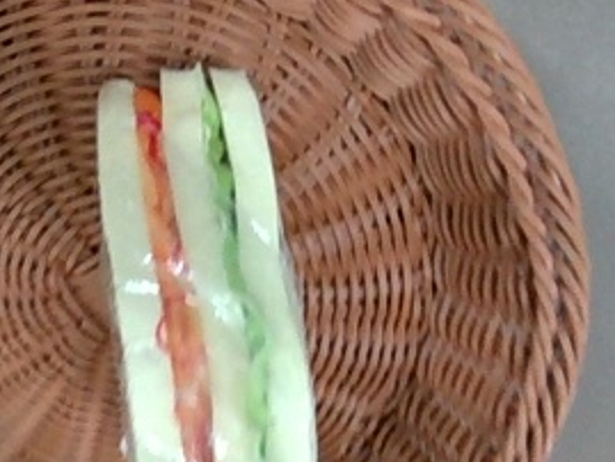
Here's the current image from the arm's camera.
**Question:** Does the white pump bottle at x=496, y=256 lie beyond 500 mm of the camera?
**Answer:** No white pump bottle in view, so I can't say.

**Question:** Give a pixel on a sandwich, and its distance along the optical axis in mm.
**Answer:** x=204, y=341, 234 mm

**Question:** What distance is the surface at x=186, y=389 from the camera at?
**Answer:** 231 mm.

